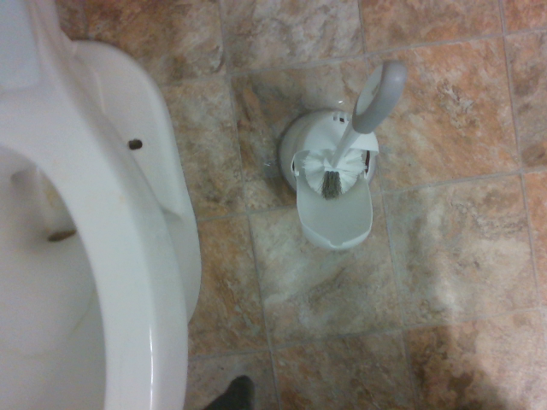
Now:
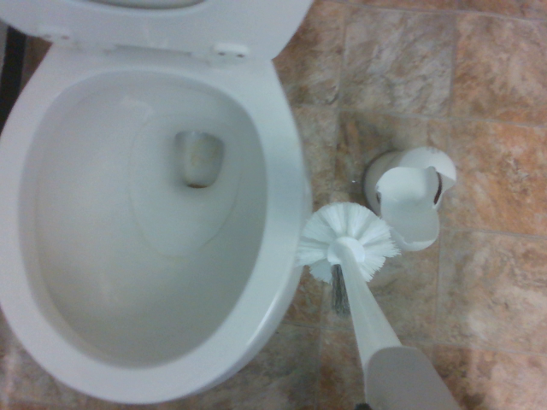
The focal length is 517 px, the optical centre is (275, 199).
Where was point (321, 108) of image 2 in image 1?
[207, 79]
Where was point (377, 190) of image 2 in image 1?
[293, 172]
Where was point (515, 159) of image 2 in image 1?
[454, 86]
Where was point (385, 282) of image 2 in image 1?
[331, 275]
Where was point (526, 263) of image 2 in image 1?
[489, 209]
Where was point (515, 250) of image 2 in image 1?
[475, 197]
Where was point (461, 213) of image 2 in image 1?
[402, 170]
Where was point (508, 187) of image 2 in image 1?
[452, 123]
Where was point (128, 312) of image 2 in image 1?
out of view
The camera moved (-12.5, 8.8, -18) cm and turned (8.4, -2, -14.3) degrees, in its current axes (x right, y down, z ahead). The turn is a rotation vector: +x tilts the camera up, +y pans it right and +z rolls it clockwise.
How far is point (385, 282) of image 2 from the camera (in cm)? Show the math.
Same point in image 1: (331, 275)
Lens distortion: small
With the camera's turn undone = (331, 275) rotated by (-8.4, 2, 14.3) degrees = (320, 369)
Parallax in y = 369 - 282 = 87 px
Pixels from centre = 369 - 199 = 170 px
Depth = (focal length * move down - pixels from centre * move ahead) / parallax = (517 * 8.8 - 170 * (-18)) / 87 = (4549.6 - (-3060)) / 87 = 7609.6 / 87 = 87.5 cm
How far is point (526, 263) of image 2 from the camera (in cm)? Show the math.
Same point in image 1: (489, 209)
Lens distortion: small
With the camera's turn undone = (489, 209) rotated by (-8.4, 2, 14.3) degrees = (496, 343)
Parallax in y = 343 - 263 = 80 px
Pixels from centre = 343 - 199 = 144 px
Depth = (focal length * move down - pixels from centre * move ahead) / parallax = (517 * 8.8 - 144 * (-18)) / 80 = (4549.6 - (-2592)) / 80 = 7141.6 / 80 = 89.3 cm
